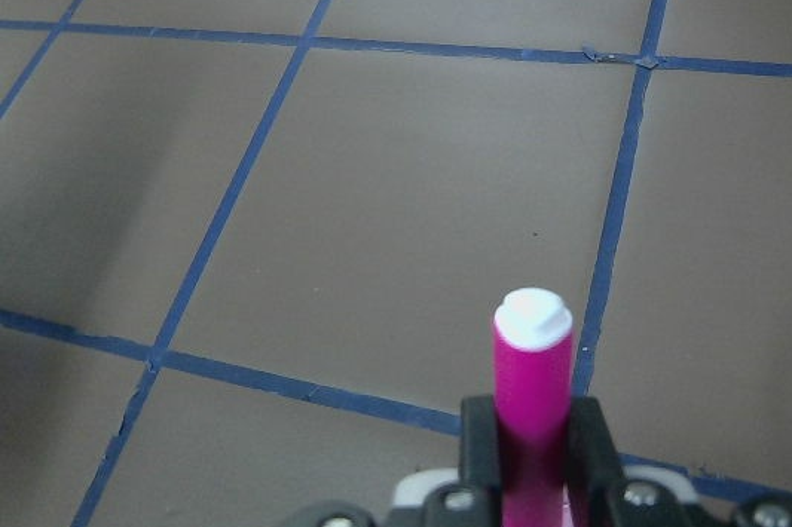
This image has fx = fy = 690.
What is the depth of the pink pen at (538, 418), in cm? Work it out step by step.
True span ≈ 1.5 cm
Edge pixels: (498, 418), (566, 418)
Apparent span = 566 − 498 = 68 px
Distance = focal length × true span ÷ apparent span = 690 × 1.5 ÷ 68 = 15.2 cm
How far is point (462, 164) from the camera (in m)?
0.43
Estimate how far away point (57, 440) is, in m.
0.39
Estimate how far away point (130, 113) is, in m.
0.51
